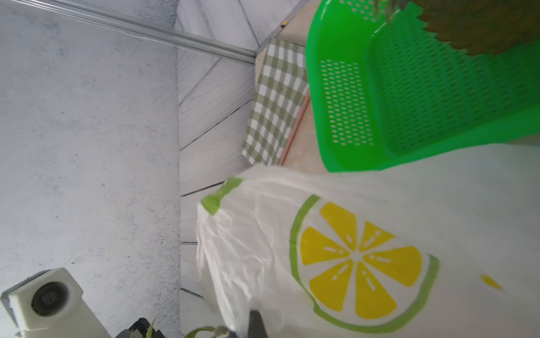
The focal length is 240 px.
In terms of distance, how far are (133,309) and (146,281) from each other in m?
0.072

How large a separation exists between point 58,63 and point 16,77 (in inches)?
3.54

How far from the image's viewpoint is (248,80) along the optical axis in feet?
2.551

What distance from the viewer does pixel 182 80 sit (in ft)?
2.275

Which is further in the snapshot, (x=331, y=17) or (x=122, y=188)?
(x=122, y=188)

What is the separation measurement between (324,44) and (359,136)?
0.142 meters

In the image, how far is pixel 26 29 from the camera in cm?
51.4

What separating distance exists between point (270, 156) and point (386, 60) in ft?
1.099

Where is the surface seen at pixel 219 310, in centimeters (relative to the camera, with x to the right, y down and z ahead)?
(-2.4, 6.1, 10.3)

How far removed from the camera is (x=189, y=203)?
2.220ft

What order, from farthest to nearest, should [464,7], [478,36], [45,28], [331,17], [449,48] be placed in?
[45,28], [331,17], [449,48], [478,36], [464,7]

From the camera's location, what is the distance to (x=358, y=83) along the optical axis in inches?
15.32

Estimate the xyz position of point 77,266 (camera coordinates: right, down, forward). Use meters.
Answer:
(-0.479, 0.224, 0.528)

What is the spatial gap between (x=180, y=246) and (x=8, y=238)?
383 millimetres

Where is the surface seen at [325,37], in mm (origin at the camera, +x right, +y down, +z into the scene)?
(82, -184, 376)

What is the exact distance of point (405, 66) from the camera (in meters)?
0.350

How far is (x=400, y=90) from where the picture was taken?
35.5cm

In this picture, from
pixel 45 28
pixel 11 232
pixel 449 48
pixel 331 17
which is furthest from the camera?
pixel 45 28

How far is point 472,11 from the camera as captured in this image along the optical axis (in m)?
0.210

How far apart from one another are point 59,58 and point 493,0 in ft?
2.553

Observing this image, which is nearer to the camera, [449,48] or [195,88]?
[449,48]

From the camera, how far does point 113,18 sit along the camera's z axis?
578 millimetres

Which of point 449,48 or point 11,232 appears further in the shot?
point 11,232
